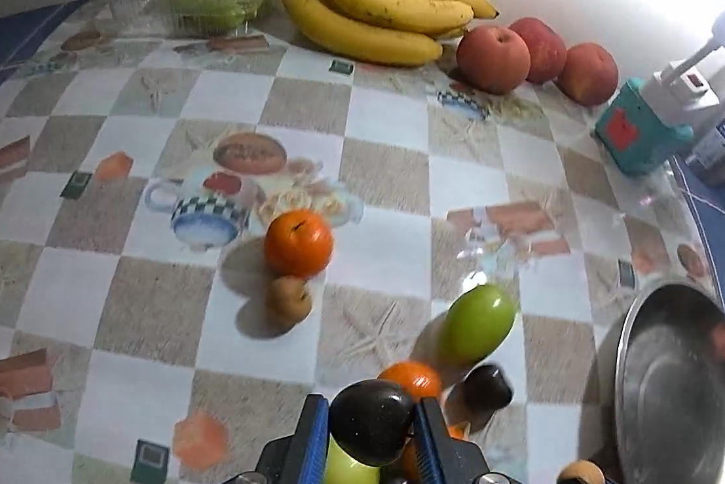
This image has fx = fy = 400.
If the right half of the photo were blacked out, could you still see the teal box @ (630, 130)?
no
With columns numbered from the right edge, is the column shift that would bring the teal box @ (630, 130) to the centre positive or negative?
positive
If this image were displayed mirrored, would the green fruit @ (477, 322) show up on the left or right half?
left
